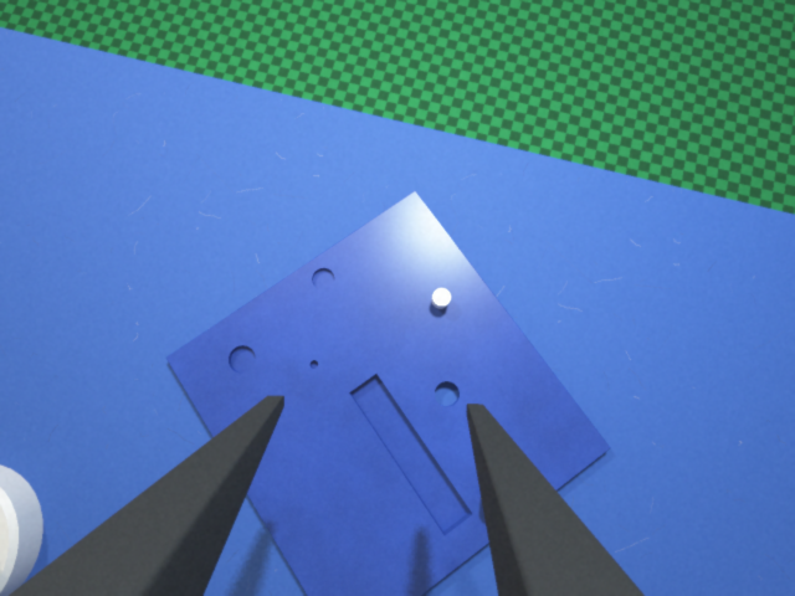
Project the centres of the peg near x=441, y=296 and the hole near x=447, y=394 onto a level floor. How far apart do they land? 2.4 inches.
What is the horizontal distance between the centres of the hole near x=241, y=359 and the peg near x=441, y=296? 5.3 inches.
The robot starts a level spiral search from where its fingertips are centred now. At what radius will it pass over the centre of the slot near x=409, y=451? 1.6 inches.
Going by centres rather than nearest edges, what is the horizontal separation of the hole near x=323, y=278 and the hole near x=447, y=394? 4.4 inches.
